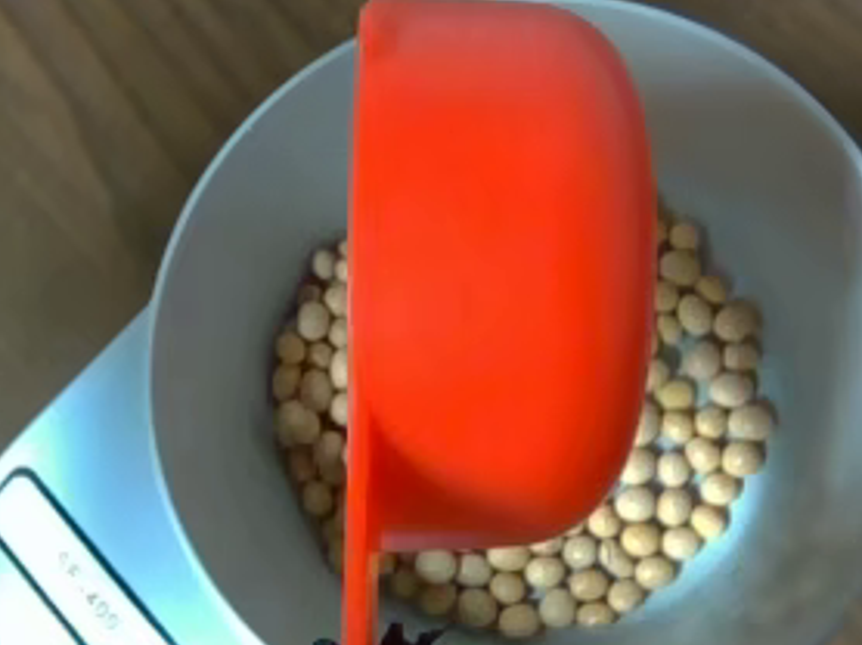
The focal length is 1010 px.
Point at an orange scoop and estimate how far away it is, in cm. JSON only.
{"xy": [503, 221], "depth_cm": 9.4}
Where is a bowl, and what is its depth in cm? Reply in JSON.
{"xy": [764, 172], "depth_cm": 16.4}
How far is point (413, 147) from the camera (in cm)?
9.5
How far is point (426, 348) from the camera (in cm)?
9.3
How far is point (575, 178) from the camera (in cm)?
9.5
